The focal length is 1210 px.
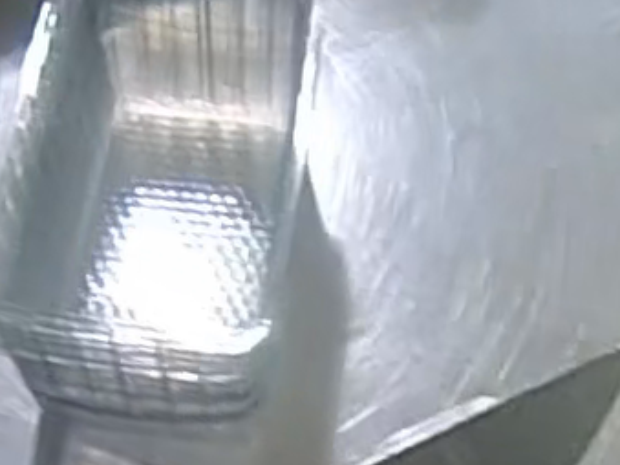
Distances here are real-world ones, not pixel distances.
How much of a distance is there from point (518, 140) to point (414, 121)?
5.5 centimetres

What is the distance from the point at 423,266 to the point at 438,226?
0.026 meters

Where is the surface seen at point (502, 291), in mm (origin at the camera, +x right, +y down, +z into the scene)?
(92, 28, 598)

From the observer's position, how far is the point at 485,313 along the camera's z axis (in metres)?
0.590

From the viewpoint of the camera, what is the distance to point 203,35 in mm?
595

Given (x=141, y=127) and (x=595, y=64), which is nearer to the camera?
(x=141, y=127)

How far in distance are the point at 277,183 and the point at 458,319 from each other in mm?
111

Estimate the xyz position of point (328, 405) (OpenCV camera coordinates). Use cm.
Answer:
(0.8, 7.8, 55.8)

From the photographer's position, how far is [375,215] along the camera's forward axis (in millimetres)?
610

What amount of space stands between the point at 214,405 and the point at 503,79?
0.275 metres

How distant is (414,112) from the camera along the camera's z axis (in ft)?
2.137

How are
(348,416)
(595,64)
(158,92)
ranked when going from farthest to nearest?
(595,64), (158,92), (348,416)

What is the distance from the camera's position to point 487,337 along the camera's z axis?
58.3 cm

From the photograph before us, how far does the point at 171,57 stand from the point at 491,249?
0.186 metres

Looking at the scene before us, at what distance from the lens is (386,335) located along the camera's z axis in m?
0.576

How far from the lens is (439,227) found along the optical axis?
0.614m

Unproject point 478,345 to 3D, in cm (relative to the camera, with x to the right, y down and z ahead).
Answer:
(7.8, 5.2, 58.1)

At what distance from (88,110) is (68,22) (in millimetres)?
56

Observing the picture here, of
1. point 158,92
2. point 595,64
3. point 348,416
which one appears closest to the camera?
point 348,416

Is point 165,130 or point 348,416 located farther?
point 165,130

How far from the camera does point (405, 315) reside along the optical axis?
58.5 centimetres

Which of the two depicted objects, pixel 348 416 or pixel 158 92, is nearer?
pixel 348 416

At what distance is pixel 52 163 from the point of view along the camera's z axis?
0.538m
